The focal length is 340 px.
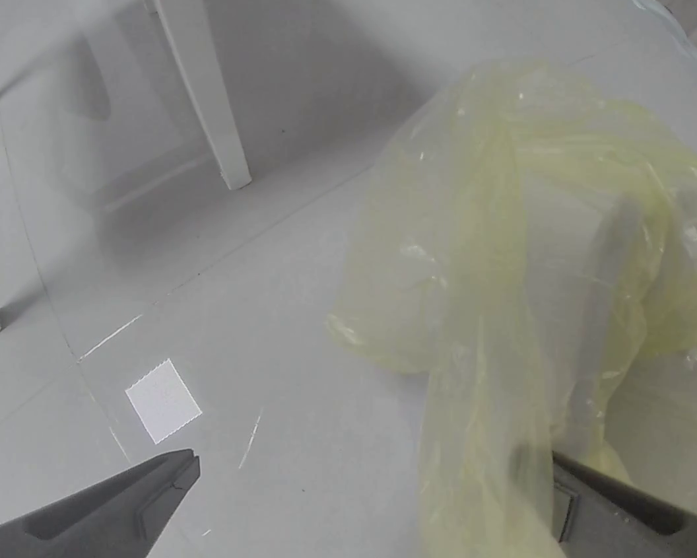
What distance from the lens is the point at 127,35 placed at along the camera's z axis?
0.387 metres

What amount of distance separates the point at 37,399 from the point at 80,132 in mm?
320

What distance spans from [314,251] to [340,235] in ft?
0.105

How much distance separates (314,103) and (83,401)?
41.3 centimetres

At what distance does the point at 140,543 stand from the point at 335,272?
28.5 centimetres

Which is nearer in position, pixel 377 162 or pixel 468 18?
pixel 377 162

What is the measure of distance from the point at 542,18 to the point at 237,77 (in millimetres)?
571

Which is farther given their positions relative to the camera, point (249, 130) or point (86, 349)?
point (249, 130)

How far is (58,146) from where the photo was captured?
33.4cm

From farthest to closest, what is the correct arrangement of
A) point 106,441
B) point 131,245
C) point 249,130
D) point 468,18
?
point 468,18 > point 249,130 > point 131,245 > point 106,441

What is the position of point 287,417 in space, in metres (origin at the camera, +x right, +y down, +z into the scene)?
(-0.056, 0.126, 0.297)

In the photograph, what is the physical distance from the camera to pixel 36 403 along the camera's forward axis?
0.265 metres

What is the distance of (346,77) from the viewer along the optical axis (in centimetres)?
39.8

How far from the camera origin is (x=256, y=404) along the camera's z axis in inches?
11.69

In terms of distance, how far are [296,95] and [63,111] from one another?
320 mm

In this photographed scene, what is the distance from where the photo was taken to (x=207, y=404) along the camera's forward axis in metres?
0.291

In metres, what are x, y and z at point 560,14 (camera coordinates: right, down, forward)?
(0.426, -0.533, 0.515)

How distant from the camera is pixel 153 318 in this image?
0.304 metres

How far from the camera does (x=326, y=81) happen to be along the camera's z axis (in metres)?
0.393

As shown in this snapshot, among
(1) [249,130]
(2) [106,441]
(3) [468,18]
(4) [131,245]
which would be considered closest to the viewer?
(2) [106,441]

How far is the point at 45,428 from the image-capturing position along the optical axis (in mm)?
260

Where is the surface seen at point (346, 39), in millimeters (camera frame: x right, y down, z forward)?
(-2, -330, 416)

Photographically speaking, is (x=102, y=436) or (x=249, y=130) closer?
(x=102, y=436)
